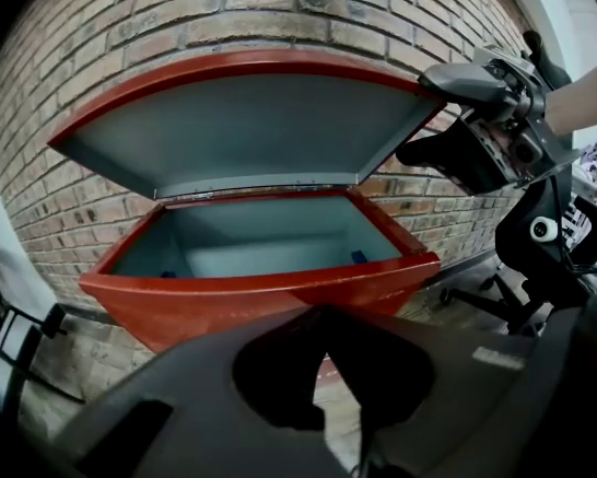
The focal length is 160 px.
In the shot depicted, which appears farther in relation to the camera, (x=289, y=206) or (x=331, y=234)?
(x=331, y=234)

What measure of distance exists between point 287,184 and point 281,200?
0.028 metres

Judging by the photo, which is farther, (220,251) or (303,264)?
(303,264)

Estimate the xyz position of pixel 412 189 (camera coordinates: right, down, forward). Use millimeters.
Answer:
(291, -125, 351)

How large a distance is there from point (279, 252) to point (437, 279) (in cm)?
81.4

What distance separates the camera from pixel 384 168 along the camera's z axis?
31.1cm

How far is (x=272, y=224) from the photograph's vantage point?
289 millimetres

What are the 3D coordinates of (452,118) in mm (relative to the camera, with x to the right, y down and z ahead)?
(373, -297, 241)

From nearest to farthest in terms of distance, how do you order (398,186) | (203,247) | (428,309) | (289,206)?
(289,206) < (203,247) < (398,186) < (428,309)

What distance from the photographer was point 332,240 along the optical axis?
32.2cm

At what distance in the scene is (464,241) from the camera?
0.544 meters

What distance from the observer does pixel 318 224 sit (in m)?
0.299

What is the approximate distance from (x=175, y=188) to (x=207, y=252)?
0.423 feet

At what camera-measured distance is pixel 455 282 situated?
0.636 metres

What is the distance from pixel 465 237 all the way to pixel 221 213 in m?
0.924

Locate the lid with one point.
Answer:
(262,130)

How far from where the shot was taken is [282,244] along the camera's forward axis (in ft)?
1.038

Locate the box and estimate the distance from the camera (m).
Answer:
(262, 244), 0.311 m

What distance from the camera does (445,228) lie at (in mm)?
461
